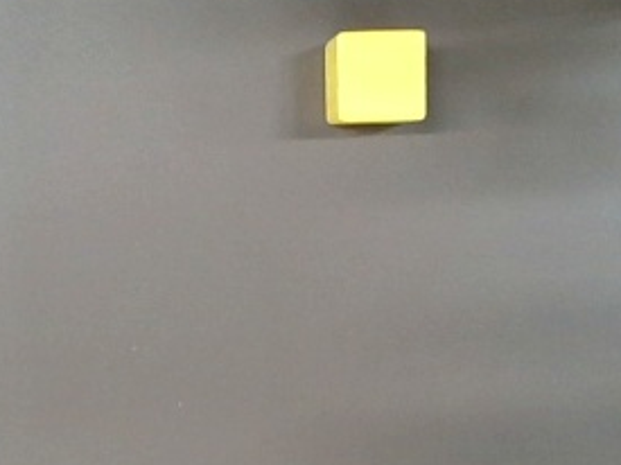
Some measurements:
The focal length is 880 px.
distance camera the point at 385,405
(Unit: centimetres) Around 56.9 cm.
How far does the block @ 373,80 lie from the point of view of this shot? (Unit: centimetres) Around 49.9 cm.
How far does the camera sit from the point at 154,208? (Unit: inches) Around 21.3 in.
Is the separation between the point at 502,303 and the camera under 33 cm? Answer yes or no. No.
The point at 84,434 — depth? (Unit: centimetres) Around 54.6 cm.
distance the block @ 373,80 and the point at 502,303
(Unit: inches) Around 6.8 in.
